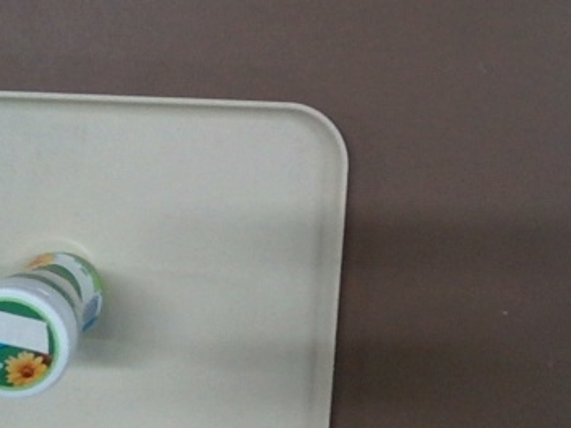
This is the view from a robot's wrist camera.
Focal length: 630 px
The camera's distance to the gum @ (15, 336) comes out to 27.5 centimetres.
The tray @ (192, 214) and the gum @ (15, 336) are 12.1 centimetres apart.
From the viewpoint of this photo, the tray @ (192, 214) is 35.9 centimetres away.
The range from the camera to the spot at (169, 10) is 34.2 centimetres.
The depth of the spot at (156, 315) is 36.7 centimetres.
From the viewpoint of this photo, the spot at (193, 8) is 34.2 centimetres away.
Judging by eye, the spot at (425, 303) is 37.9 centimetres from the camera.
